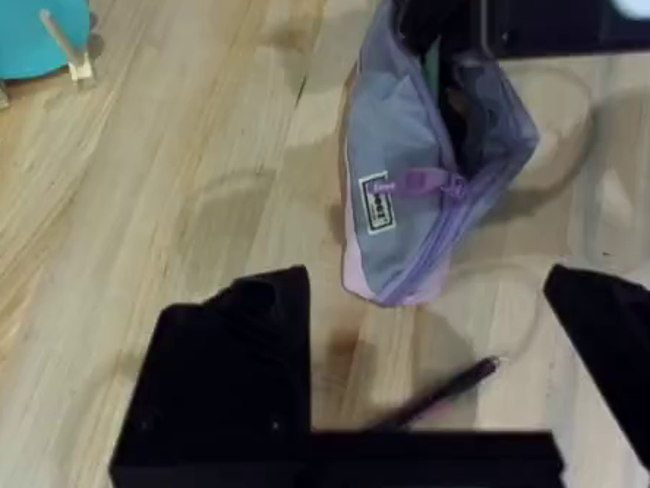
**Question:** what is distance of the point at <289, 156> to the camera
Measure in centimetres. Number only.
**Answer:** 40.9

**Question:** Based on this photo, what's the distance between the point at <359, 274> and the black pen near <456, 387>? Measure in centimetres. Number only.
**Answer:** 10.2

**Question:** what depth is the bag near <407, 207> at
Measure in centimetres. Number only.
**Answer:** 32.2

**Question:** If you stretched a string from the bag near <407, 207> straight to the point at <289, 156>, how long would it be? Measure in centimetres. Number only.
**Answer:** 12.5

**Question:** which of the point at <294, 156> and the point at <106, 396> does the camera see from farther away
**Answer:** point at <294, 156>

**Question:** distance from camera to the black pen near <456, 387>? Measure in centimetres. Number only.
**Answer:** 36.9

